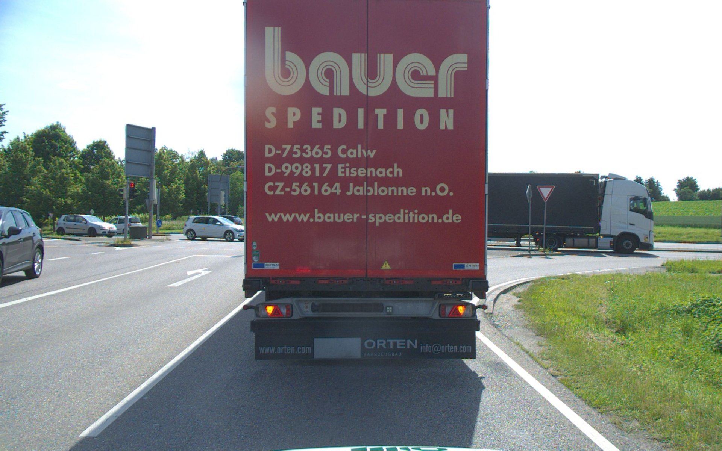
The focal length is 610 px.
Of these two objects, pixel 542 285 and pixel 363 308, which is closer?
pixel 363 308

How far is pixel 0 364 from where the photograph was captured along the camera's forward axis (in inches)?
249

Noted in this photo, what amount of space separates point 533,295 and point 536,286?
7.10ft

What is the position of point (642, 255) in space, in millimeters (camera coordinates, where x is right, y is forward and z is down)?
(13307, 29276, 1561)

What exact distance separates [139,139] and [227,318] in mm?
28734

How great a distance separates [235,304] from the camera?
10924mm

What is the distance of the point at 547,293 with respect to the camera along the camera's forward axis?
13.7 meters

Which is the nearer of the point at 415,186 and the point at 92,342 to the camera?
the point at 415,186

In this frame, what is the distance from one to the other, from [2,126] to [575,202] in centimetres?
2998

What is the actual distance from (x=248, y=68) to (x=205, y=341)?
340cm

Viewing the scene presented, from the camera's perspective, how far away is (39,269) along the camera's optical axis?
1500cm

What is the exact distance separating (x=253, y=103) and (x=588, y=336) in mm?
5208

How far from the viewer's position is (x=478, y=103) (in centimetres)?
632

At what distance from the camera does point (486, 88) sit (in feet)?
20.6

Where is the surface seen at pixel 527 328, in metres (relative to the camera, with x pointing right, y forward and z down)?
(2.47, 9.35, 1.56)

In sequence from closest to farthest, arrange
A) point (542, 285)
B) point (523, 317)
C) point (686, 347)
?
1. point (686, 347)
2. point (523, 317)
3. point (542, 285)

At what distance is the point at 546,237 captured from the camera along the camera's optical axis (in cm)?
3257

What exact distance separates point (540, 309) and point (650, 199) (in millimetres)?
23749

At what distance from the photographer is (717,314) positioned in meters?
10.5

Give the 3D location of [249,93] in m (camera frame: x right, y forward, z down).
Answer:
(-1.16, 6.03, -1.22)

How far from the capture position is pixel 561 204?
32020mm

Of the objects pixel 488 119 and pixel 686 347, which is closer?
pixel 488 119

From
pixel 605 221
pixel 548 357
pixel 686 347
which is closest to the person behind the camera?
pixel 548 357
